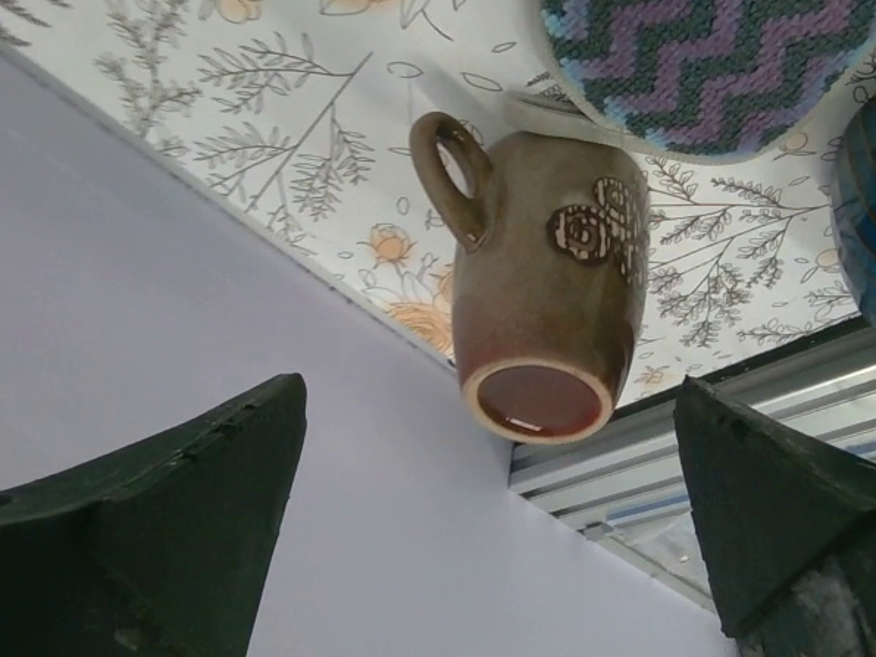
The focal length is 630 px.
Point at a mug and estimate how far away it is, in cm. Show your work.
Pixel: (546, 219)
Edges: (529, 133), (529, 441)
Size in pixels = 441 - 133 = 308 px
Real size ≈ 9.7 cm
Depth = focal length · real size / size in pixels = 630 · 9.7 / 308 = 19.8 cm
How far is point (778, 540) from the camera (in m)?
0.094
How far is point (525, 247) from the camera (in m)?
0.177
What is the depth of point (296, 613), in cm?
26.4
